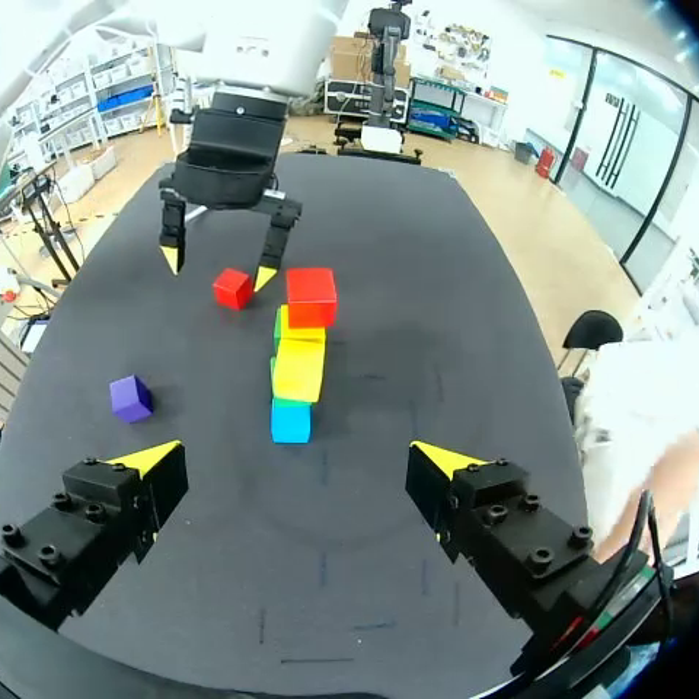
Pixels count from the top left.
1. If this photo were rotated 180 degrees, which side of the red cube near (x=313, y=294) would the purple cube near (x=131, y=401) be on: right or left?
Right.
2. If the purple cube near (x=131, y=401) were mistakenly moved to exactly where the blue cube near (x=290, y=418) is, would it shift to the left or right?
Right.
